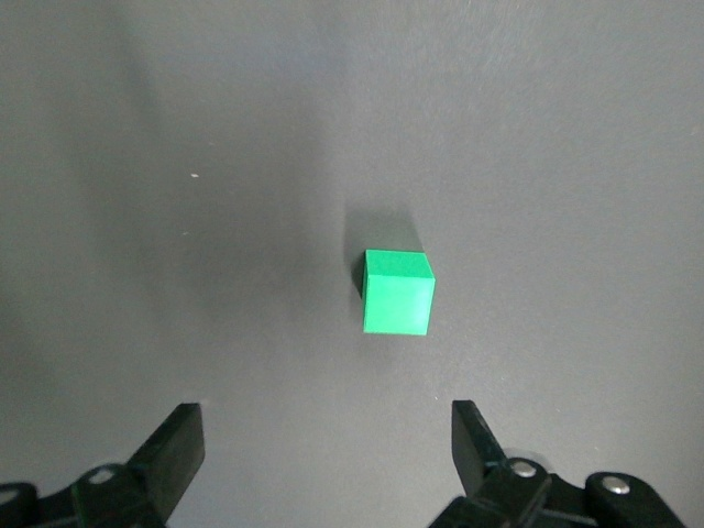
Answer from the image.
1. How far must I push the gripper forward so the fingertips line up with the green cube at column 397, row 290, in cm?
Approximately 5.9 centimeters.
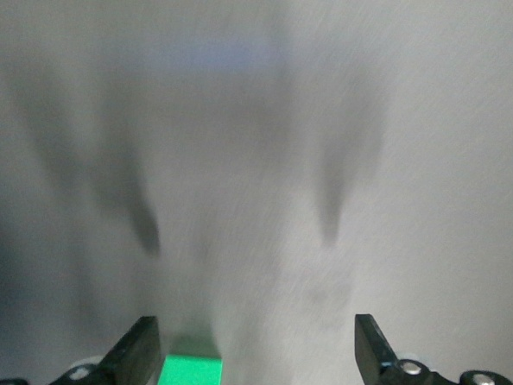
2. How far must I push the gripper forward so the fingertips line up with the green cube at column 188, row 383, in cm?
Approximately 1.8 centimeters.
